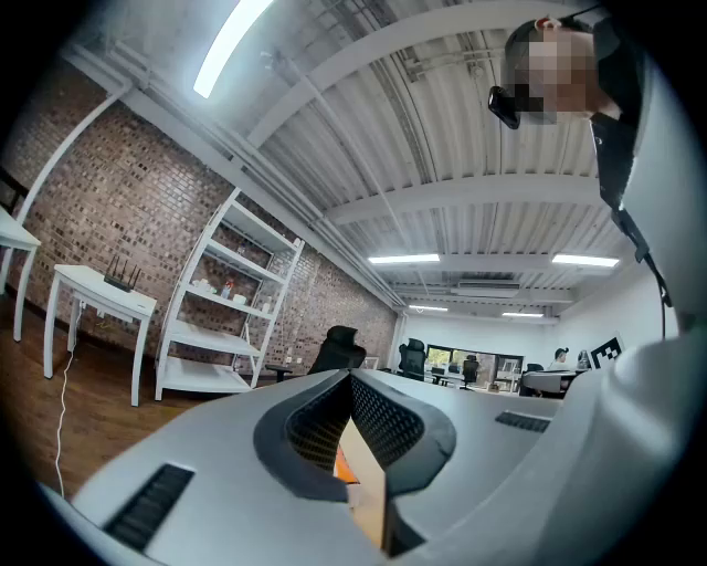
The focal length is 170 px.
<question>is point (286, 167) more distant from the lens than point (481, 273)
True or false?</question>
<answer>false</answer>
<question>Compared with point (399, 142), is point (379, 284) closer to the camera? True or false?</question>
<answer>false</answer>
<question>the depth at point (497, 251)? No need to be exact.</question>
<answer>250 cm</answer>
<question>Point (267, 283): more than 100 cm from the lens or not? True or false?</question>
<answer>true</answer>
